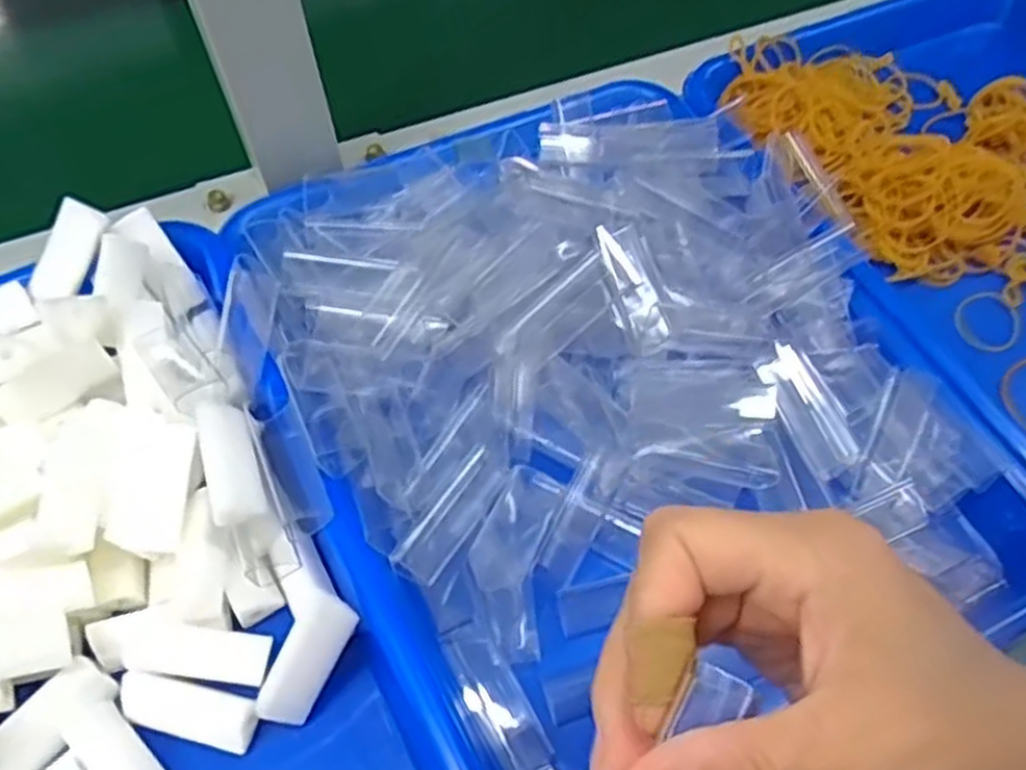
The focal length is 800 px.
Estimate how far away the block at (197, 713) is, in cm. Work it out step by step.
Opposite edges: (119, 691), (255, 730)
Actual size ≈ 4.9 cm
Size in pixels = sqrt((255 - 119)^2 + (730 - 691)^2) = 141 px
Distance = focal length * actual size / size in pixels = 800 * 4.9 / 141 = 27.8 cm
